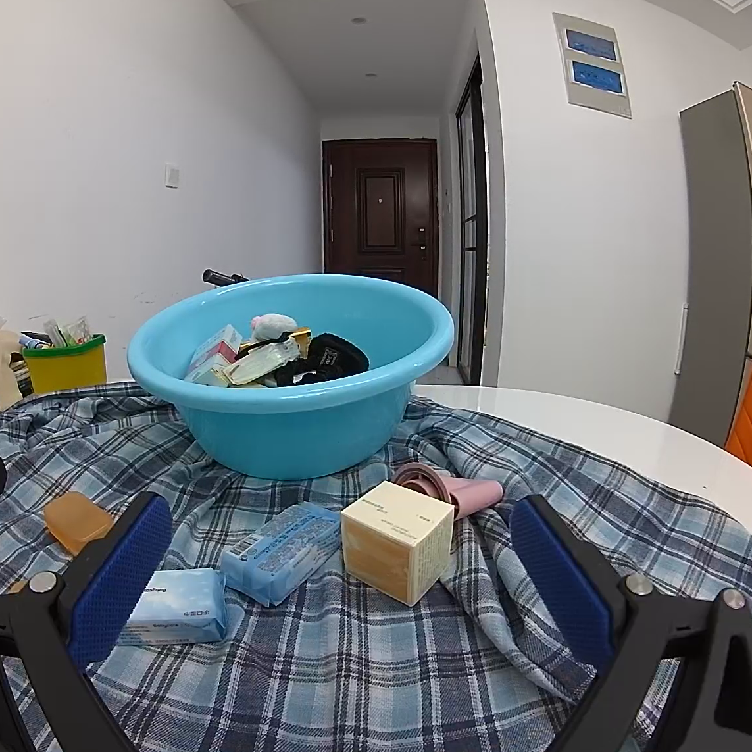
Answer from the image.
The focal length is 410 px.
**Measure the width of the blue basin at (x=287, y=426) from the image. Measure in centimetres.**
Roughly 21.4 centimetres.

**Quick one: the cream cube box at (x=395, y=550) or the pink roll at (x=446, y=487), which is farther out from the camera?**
The pink roll is further.

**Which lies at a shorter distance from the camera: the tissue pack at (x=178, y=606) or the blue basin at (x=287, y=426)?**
The tissue pack is nearer.

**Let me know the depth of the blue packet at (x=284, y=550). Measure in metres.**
It's roughly 0.221 metres from the lens.

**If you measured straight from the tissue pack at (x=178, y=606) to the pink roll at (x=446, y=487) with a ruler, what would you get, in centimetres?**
17.9 centimetres or so.

